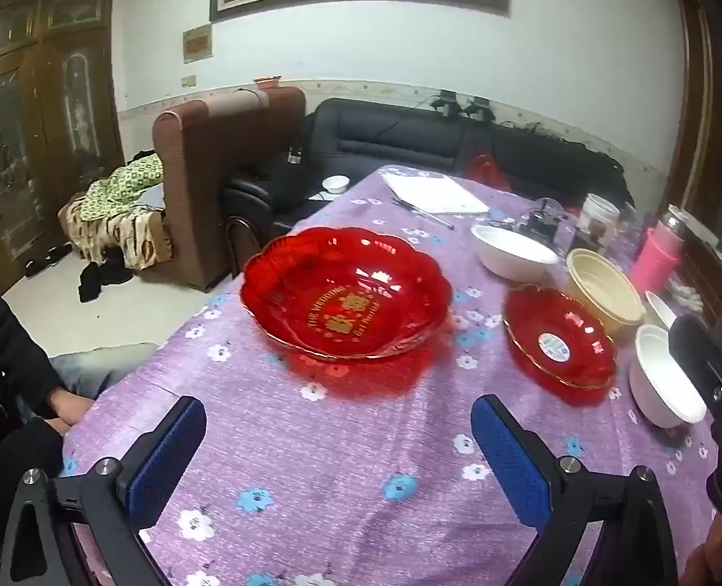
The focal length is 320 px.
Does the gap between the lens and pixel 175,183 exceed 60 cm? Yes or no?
Yes
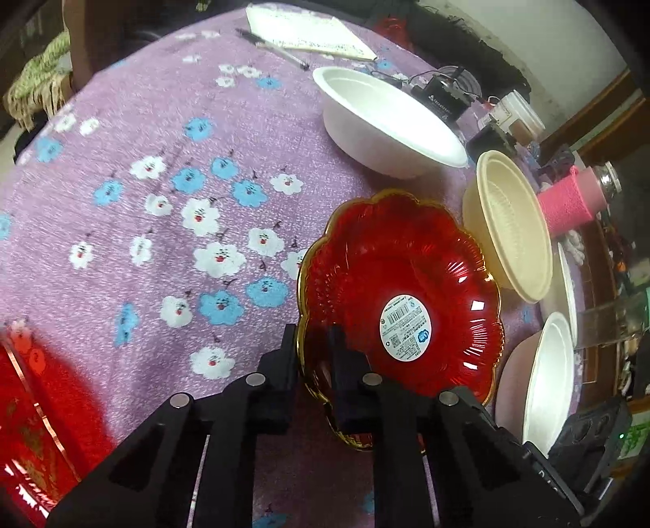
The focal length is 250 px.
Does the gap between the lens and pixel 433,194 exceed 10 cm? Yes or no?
Yes
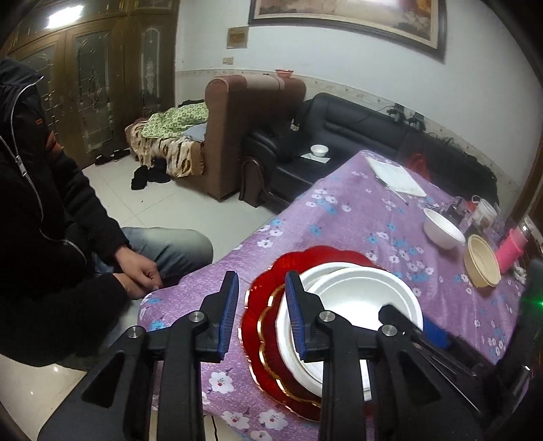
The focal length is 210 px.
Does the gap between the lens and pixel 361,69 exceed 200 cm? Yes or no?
No
